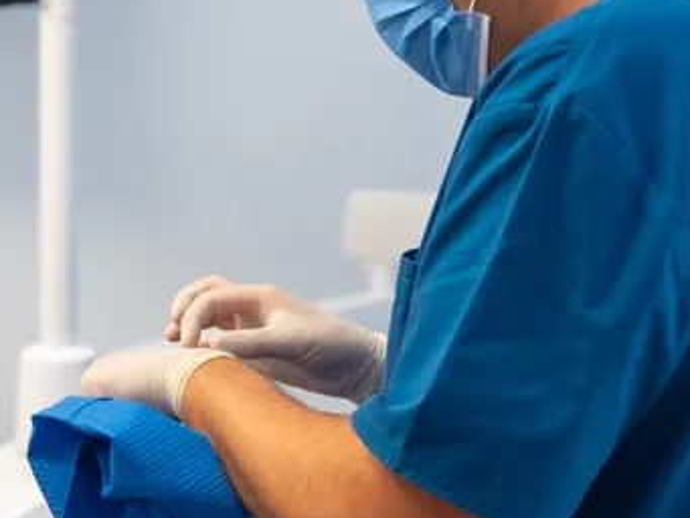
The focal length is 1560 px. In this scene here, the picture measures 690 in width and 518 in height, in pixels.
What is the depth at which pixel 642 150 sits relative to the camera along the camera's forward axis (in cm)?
83

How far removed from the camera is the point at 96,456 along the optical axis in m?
1.07

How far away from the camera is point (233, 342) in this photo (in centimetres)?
121

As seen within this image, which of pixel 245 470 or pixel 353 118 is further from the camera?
pixel 353 118

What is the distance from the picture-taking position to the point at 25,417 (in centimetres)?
171

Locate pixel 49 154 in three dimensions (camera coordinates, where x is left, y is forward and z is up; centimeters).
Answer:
(32, 167, 11)

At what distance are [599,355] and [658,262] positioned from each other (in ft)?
0.19

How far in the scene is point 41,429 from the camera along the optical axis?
3.55ft

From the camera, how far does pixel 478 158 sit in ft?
2.87

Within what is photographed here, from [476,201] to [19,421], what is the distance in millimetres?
993

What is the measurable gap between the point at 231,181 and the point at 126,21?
290 mm

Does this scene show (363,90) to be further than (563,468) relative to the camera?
Yes

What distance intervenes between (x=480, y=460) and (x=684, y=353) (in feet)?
0.46

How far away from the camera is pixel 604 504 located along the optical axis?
924 mm

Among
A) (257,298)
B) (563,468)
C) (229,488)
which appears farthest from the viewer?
(257,298)

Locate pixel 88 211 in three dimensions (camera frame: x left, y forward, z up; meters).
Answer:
(0.37, 2.24, 0.07)

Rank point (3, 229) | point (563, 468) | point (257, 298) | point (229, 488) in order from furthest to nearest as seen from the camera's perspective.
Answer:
point (3, 229)
point (257, 298)
point (229, 488)
point (563, 468)

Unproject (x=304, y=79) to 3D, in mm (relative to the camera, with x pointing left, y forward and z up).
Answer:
(61, 2340, 269)

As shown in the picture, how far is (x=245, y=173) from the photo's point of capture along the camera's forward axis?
7.64 feet

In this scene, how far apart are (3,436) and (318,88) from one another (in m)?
0.69

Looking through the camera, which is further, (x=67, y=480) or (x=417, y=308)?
(x=67, y=480)

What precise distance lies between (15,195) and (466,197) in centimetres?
143

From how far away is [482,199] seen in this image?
86cm
